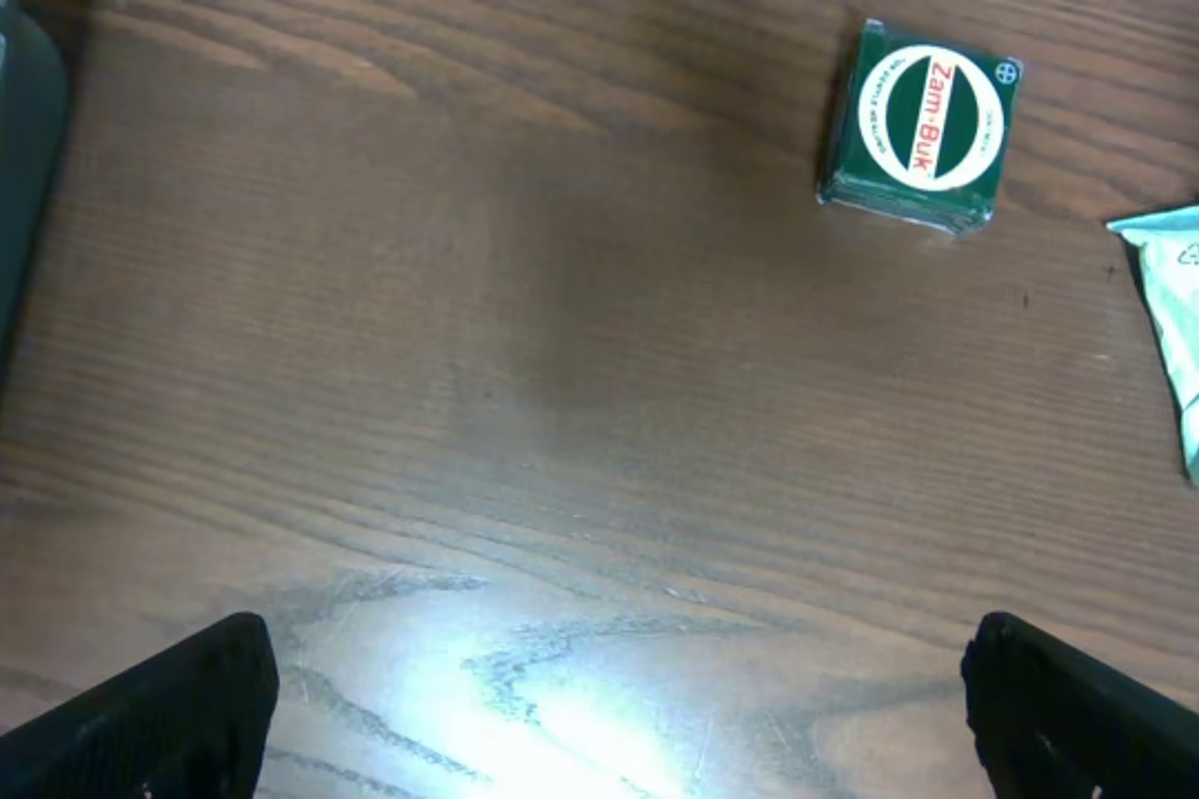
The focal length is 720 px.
Input: Looking at the picture, what's the actual width of the dark green box (centimetres)? Just the number.
Output: 6.3
Input: Please report the distance between the lens and the dark green box. Give it in centimetres. Just the number.
Output: 26.6
